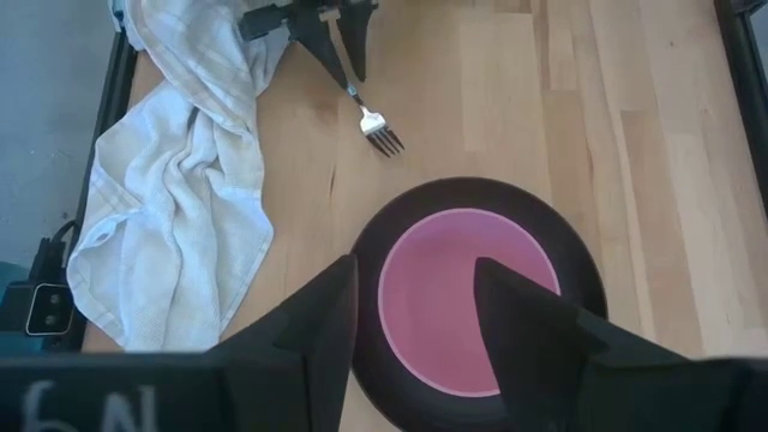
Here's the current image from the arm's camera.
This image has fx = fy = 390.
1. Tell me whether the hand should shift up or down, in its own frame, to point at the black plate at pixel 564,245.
Shift down.
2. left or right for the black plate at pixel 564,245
Pretty sure it's right.
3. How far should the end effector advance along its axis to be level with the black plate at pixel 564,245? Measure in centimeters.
The black plate at pixel 564,245: 25.0 cm.
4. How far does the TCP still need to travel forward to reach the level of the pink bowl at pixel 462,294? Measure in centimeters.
Around 23.2 cm to go.
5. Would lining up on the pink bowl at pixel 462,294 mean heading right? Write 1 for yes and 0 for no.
1
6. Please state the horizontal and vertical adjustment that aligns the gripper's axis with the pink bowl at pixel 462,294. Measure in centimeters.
You'd move 6.5 cm right and 14.9 cm down.
